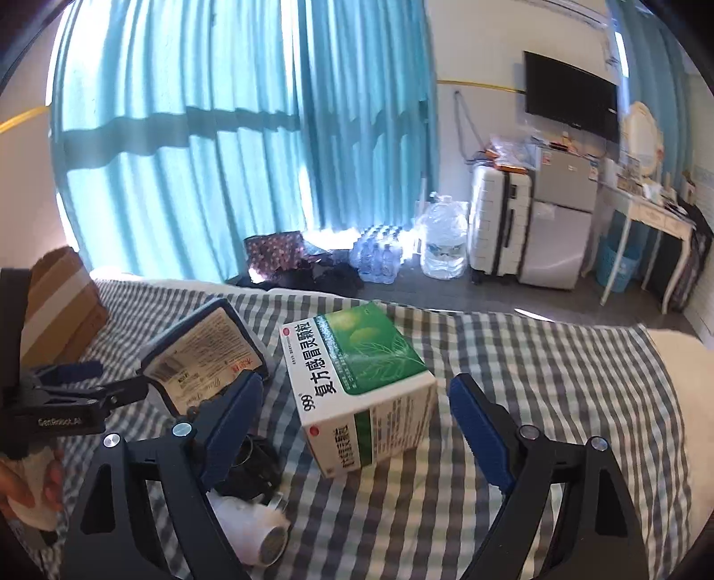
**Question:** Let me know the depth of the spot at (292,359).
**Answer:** 6.3 inches

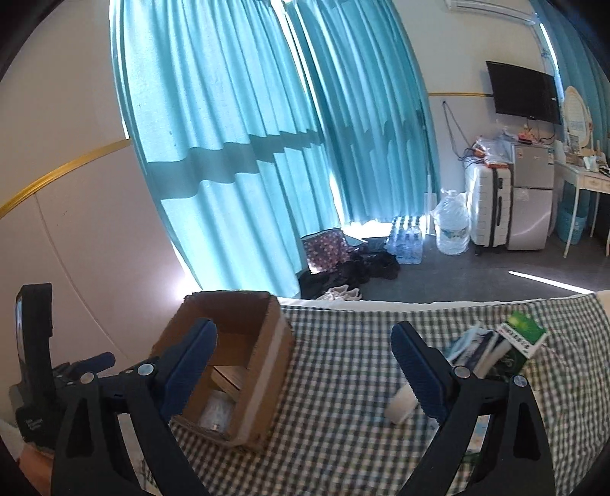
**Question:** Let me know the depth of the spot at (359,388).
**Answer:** 14.3 inches

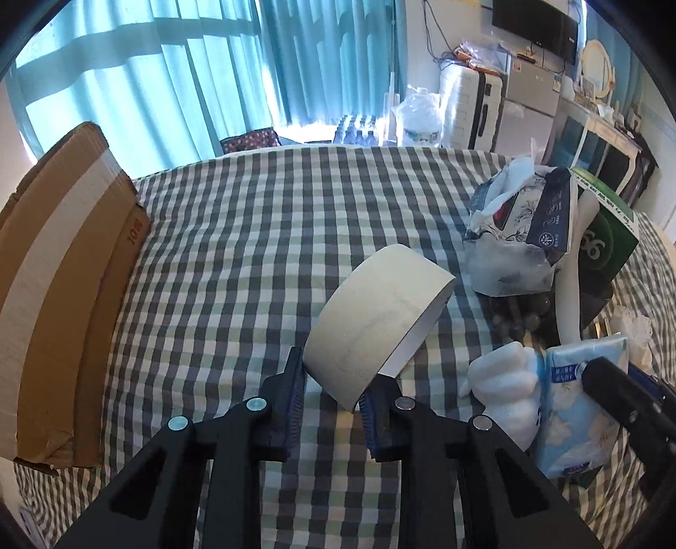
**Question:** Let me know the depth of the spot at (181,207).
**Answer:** 9.5 inches

